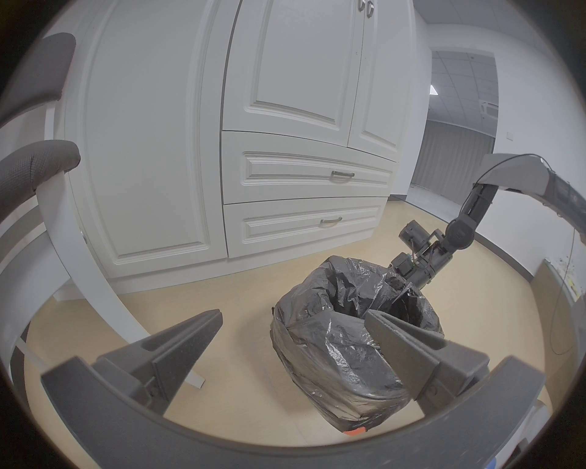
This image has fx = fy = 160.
Q: Estimate how far from the lens the spot at [361, 226] is. Roughly is fine.
A: Approx. 759mm.
Q: Which object has the greater depth, the spot at [259, 147] or the spot at [434, 258]?
A: The spot at [259, 147].
Q: Work out how far the spot at [381, 119] is from the camera's viewpoint. Roughly is fine.
A: Approx. 483mm.
Q: How far is the spot at [393, 190] from me, looking through this camera? Roughly is fine.
A: Approx. 1776mm.
Q: What's the camera's distance to the spot at [241, 169]? Roughly is fine.
A: Approx. 367mm.
Q: Taking depth into account, what's the distance between the spot at [434, 258] and the spot at [361, 226]? Roughly is fine.
A: Approx. 510mm.
Q: The spot at [156, 232]: less than 630mm from camera? Return a boolean.
A: True
